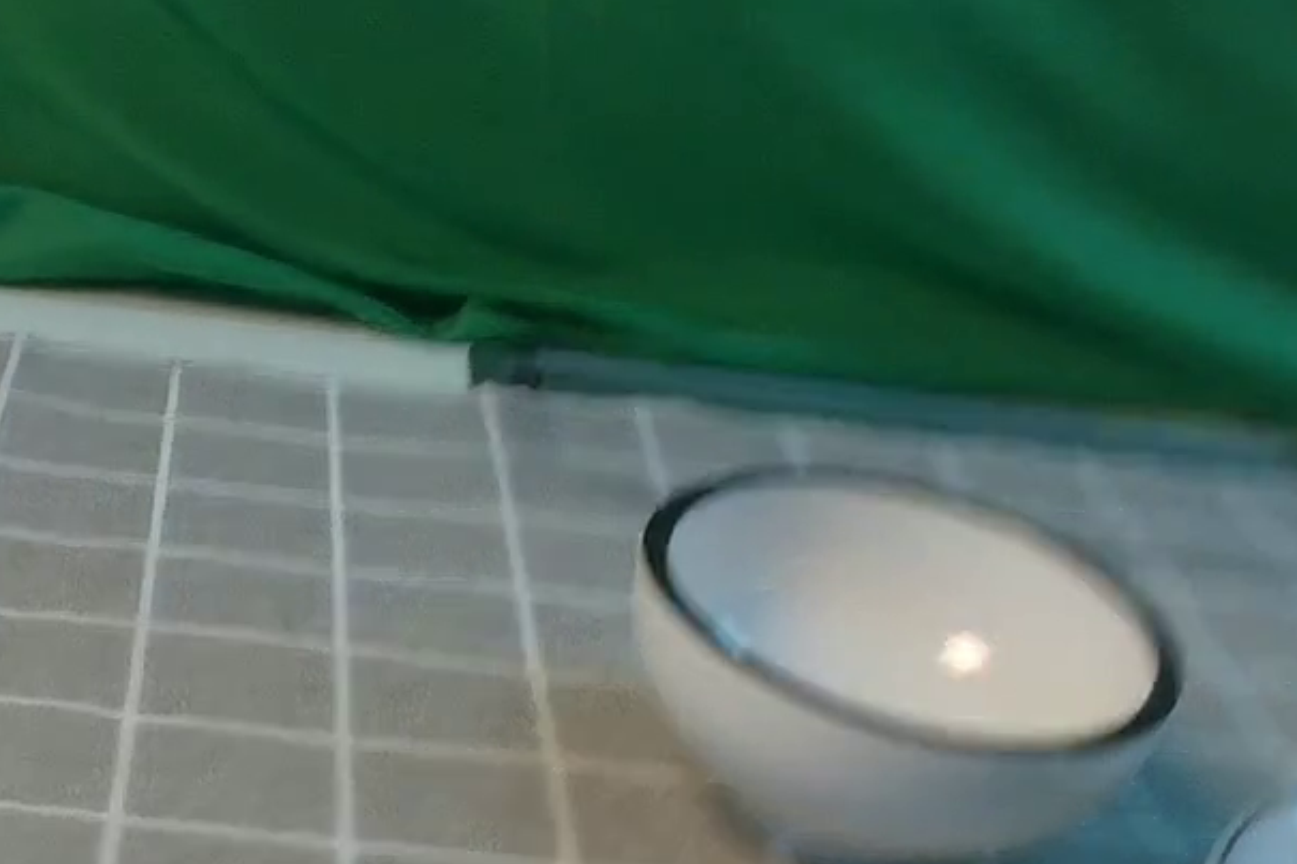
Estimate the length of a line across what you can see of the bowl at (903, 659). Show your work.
Physical span ≈ 10.3 cm
Edges: (637, 643), (1171, 710)
Span in pixels = √((1171 − 637)² + (710 − 643)²) = 538 px
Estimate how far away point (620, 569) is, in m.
0.499
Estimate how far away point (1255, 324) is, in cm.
64.0
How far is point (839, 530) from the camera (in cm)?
44.1
